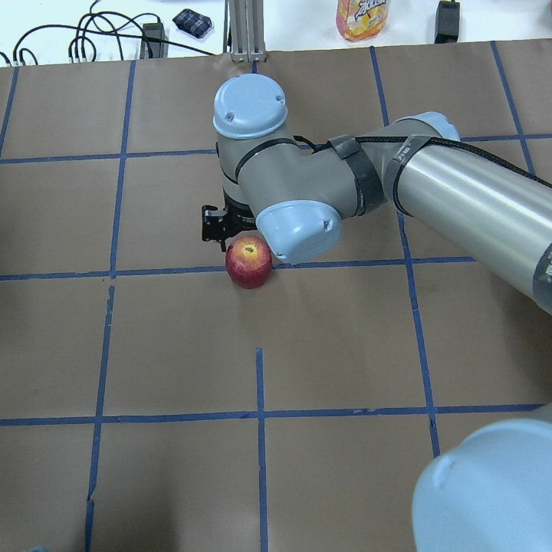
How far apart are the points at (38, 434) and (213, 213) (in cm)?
41.7
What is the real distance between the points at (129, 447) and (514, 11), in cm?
121.6
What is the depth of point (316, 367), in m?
0.81
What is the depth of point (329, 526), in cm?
71.7
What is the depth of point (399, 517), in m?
0.72
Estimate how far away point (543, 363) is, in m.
0.80
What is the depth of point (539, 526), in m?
0.19
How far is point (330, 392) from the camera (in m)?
0.80
